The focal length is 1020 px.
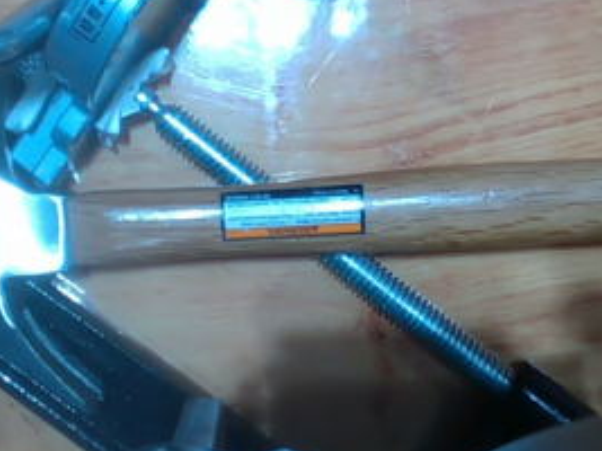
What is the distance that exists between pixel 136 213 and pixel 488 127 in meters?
0.15

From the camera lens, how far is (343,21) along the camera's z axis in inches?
16.51

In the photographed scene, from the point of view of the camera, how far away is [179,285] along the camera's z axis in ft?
1.40

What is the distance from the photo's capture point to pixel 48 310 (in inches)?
15.99

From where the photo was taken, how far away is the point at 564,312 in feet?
1.42

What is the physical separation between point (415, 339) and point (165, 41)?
158 mm

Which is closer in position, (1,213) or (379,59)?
(1,213)

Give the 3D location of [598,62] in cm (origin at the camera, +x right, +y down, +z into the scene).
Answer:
(12.3, -6.8, 42.5)

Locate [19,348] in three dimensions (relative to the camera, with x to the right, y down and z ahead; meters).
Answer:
(-0.108, 0.047, 0.392)

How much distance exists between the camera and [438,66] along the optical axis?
1.386ft

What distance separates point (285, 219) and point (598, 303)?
14.4 cm

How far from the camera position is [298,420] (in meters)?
0.43

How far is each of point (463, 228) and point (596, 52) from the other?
0.10 meters

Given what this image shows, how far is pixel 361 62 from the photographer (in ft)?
1.38

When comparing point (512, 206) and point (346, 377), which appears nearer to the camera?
point (512, 206)

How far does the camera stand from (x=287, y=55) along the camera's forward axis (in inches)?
16.52

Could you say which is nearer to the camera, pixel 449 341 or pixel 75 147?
pixel 75 147

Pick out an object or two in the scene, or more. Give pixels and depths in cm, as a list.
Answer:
- silvery fitting (109,3): 32.7 cm
